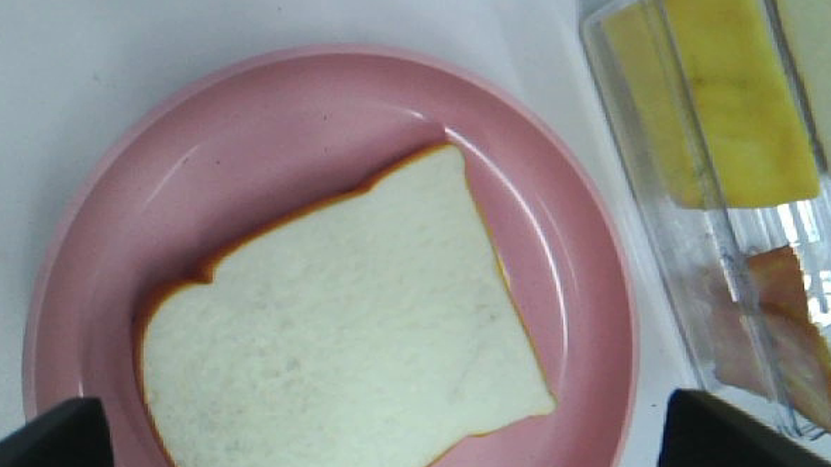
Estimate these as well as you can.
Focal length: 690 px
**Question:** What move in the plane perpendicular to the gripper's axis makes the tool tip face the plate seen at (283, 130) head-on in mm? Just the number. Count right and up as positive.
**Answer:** [-33, +29]

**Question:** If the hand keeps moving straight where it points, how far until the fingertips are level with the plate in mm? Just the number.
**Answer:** 140

